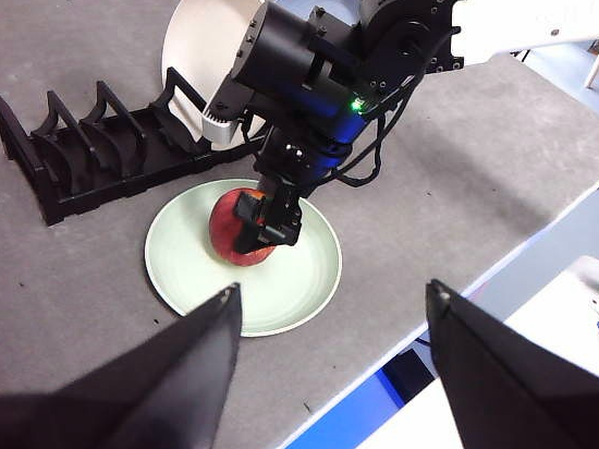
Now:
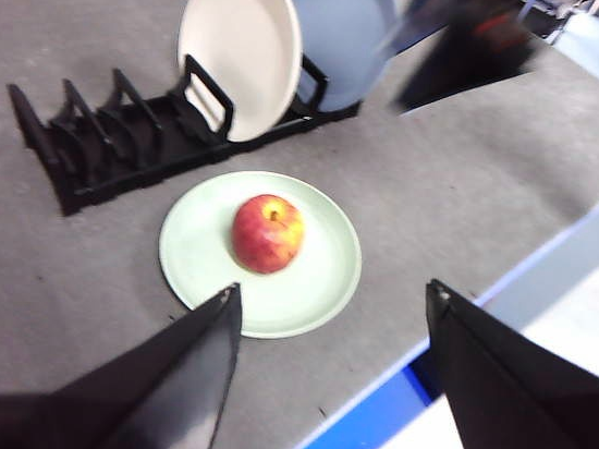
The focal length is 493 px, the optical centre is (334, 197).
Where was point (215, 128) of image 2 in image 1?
[197, 137]
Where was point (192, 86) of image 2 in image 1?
[174, 98]
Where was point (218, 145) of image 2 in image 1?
[200, 155]
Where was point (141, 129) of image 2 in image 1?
[124, 139]
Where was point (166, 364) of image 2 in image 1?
on the gripper
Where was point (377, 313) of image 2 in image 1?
[359, 313]
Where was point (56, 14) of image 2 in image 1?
[37, 31]
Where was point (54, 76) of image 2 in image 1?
[37, 90]
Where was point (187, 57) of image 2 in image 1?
[170, 69]
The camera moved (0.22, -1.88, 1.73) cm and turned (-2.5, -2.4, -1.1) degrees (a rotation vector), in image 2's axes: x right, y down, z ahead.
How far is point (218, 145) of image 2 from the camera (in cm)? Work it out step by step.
In image 1: (200, 155)
Lens distortion: small
Without the rotation = (200, 155) rotated by (2.5, 2.4, 1.1) degrees = (222, 131)
Disparity in y = 131 - 145 = -14 px
Pixels from centre = 131 - 197 = -66 px
Depth = (focal length * move down - pixels from centre * move ahead) / disparity = (493 * (-1.88) - (-66) * 1.73) / (-14) = (-926.84 - (-114.18)) / (-14) = -812.66 / (-14) = 58.0 cm
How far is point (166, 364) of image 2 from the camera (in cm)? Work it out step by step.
In image 1: it moves with the camera, so can't triangulate
Depth by eye ≈ 8.8 cm
